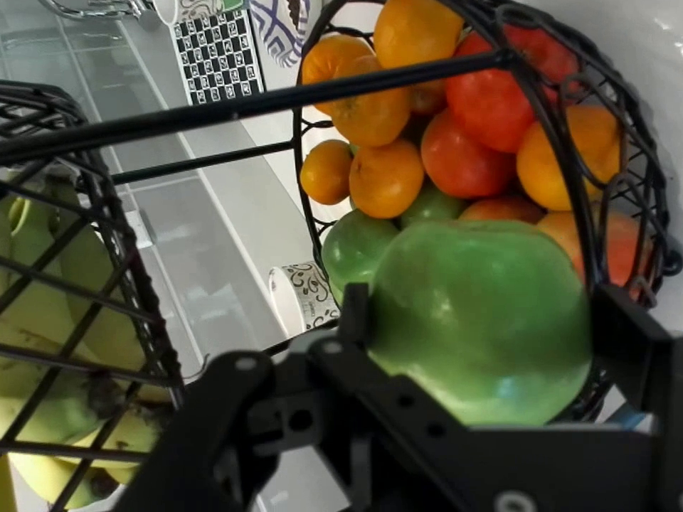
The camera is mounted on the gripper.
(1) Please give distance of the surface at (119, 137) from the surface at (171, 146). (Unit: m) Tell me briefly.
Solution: Best guess: 0.740 meters.
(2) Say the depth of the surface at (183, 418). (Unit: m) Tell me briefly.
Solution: Roughly 0.098 meters.
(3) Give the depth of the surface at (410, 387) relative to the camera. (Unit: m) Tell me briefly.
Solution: 0.097 meters or so.
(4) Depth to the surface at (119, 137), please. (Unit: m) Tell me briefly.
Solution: Approximately 0.167 meters.
